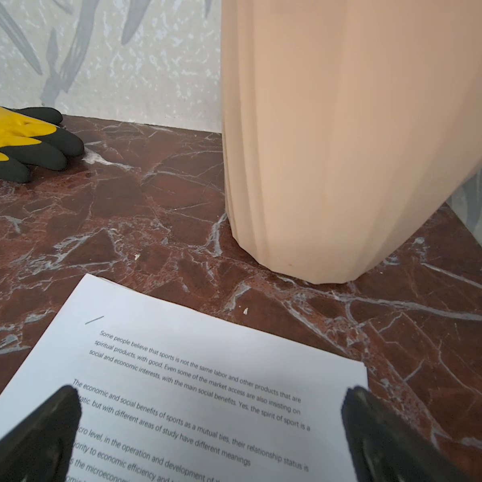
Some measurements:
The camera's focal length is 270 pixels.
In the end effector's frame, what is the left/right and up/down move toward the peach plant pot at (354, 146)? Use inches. 2.7 inches right, 2.7 inches up.
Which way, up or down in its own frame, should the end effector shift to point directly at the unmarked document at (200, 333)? Down.
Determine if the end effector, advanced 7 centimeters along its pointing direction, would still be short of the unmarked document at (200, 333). Yes.
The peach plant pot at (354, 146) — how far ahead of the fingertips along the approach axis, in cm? 7.6 centimeters.
